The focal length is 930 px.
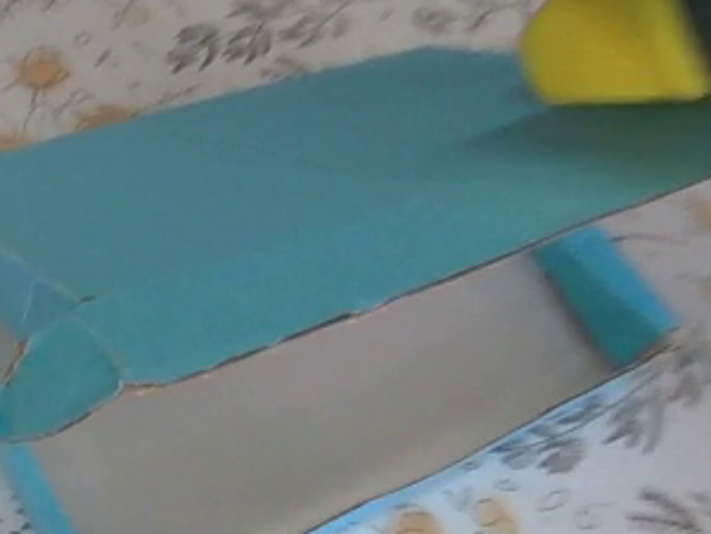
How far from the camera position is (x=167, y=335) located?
0.453 ft

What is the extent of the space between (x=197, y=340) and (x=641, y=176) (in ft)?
0.324

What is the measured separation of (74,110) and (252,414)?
12.5cm

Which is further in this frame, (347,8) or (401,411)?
(347,8)

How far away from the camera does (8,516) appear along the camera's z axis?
223 millimetres

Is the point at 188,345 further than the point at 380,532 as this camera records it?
No

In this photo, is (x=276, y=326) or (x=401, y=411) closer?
(x=276, y=326)

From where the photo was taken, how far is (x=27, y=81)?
12.27 inches

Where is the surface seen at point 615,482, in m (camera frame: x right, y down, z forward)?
(0.080, 0.067, 0.290)

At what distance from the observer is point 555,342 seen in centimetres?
31.7

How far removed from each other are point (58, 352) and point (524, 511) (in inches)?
6.89

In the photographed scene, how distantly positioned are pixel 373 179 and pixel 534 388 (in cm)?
13.2

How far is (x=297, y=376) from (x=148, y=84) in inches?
4.90

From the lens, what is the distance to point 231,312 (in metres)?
0.144

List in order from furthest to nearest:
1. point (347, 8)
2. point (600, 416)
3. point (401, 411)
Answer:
1. point (347, 8)
2. point (600, 416)
3. point (401, 411)

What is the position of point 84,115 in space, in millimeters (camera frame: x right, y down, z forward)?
(-92, -51, 311)

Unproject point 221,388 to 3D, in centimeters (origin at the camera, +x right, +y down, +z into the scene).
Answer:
(-3.9, 3.5, 26.5)

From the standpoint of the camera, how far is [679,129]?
20.9 centimetres

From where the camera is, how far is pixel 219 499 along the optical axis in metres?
0.244

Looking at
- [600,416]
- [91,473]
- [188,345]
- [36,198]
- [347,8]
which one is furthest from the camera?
[347,8]

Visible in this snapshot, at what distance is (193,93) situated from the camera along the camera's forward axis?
1.094 feet

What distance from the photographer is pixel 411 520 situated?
0.259 metres
